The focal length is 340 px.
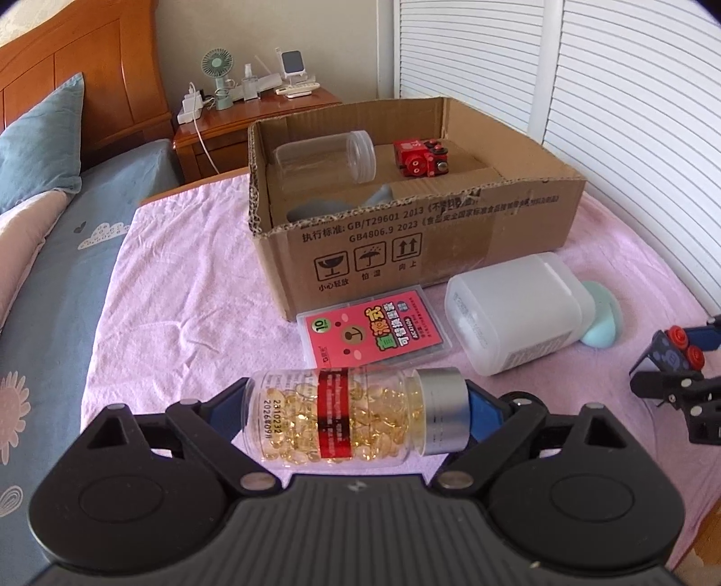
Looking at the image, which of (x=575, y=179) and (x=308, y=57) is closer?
(x=575, y=179)

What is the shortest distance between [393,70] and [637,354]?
4.276ft

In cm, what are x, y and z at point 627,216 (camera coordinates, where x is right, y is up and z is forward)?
(47.6, 15.1, 43.1)

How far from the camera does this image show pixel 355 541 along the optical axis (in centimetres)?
4.4

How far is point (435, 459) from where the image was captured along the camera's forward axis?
0.16m

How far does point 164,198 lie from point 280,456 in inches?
14.88

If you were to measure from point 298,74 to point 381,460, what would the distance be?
1059 mm

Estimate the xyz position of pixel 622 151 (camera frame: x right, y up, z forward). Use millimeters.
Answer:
(452, 257, 392)

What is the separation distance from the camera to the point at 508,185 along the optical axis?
189 mm

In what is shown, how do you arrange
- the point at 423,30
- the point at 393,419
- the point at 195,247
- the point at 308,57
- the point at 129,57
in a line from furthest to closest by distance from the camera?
the point at 308,57
the point at 423,30
the point at 129,57
the point at 195,247
the point at 393,419

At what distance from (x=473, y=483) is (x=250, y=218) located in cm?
16.9

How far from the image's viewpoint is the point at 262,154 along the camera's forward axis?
0.33 metres

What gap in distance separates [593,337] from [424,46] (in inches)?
42.84

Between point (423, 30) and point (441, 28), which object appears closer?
point (441, 28)

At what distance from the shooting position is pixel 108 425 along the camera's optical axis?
7.1 centimetres

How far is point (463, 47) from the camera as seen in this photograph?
0.69 m

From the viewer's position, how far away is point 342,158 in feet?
0.95

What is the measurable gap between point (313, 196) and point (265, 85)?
2.936 ft

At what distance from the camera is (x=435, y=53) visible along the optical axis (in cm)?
81.8

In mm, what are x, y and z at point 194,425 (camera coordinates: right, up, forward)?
(-44, -33, 79)

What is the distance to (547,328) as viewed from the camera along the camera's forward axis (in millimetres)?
170

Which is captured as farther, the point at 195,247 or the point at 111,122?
the point at 111,122

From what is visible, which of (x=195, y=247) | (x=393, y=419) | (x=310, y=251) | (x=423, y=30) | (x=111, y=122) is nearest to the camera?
(x=393, y=419)
